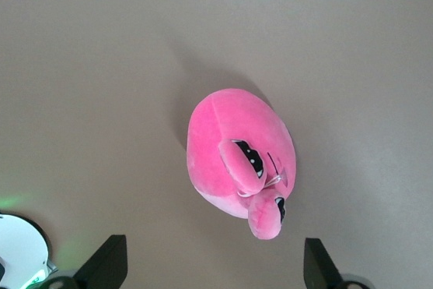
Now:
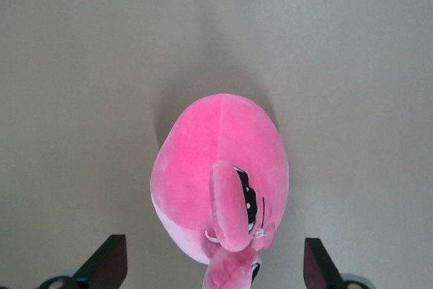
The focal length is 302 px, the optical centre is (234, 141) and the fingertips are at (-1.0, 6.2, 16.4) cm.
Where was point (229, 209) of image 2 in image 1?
[236, 167]
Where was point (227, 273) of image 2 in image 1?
[259, 211]
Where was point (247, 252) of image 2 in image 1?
[268, 193]
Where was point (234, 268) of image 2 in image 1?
[262, 205]
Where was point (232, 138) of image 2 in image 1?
[228, 121]
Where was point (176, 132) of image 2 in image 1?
[191, 135]
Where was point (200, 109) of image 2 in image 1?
[200, 112]
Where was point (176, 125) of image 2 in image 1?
[189, 131]
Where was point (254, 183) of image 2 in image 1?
[255, 145]
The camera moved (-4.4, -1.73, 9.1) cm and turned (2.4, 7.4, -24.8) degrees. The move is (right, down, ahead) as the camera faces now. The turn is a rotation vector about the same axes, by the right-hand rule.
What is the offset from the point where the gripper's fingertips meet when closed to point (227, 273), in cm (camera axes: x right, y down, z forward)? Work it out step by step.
Match in image 1: (259, 211)
Lens distortion: small
Corrected for the turn = (259, 211) rotated by (-2.4, -7.4, 24.8) degrees = (186, 220)
Shift in y = 220 - 273 = -53 px
Pixels from centre = 220 - 141 = 79 px
Depth = (focal length * move down - pixels from centre * move ahead) / shift = (302 * (-1.73) - 79 * 9.1) / (-53) = (-522.46 - 718.9) / (-53) = -1241.36 / (-53) = 23.4 cm
Right of the camera = (x - centre x) * depth / focal length = (227 - 234) * 23.4 / 302 = -0.5 cm
Down from the camera = (y - centre y) * depth / focal length = (273 - 141) * 23.4 / 302 = 10.2 cm
Offset = (right, down, depth) - fingertips = (-0.5, 10.2, 23.4) - (-1.0, 6.2, 16.4) = (0.5, 4.0, 7.0) cm
Between the fingers? no
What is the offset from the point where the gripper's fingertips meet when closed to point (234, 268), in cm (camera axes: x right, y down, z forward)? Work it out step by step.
Match in image 1: (262, 205)
Lens distortion: small
Corrected for the turn = (262, 205) rotated by (-2.4, -7.4, 24.8) degrees = (192, 216)
Shift in y = 216 - 268 = -52 px
Pixels from centre = 216 - 141 = 75 px
Depth = (focal length * move down - pixels from centre * move ahead) / shift = (302 * (-1.73) - 75 * 9.1) / (-52) = (-522.46 - 682.5) / (-52) = -1204.96 / (-52) = 23.2 cm
Right of the camera = (x - centre x) * depth / focal length = (234 - 234) * 23.2 / 302 = 0.0 cm
Down from the camera = (y - centre y) * depth / focal length = (268 - 141) * 23.2 / 302 = 9.8 cm
Offset = (right, down, depth) - fingertips = (0.0, 9.8, 23.2) - (-1.0, 6.2, 16.4) = (1.0, 3.6, 6.8) cm
Between the fingers? no
